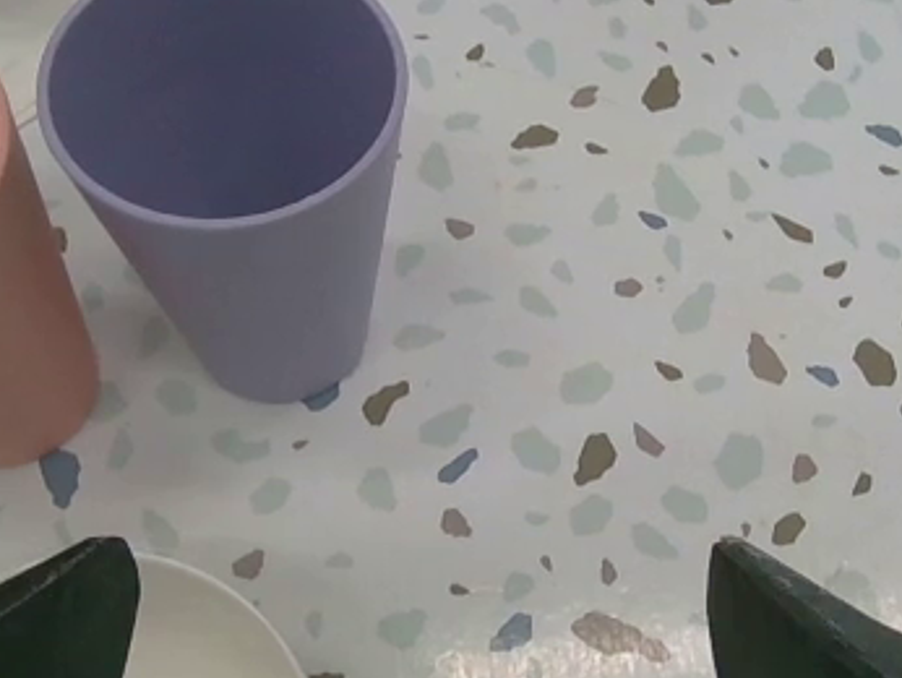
### The purple cup at <225, 89> should sit in the middle of the final image. Adding canvas is not allowed, only trimming: which side, right or left? Return JSON.
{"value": "right"}

### If I widen the canvas only on the side opposite where the purple cup at <225, 89> lies relative to the gripper, do I extend the right or left edge? Return JSON.
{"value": "right"}

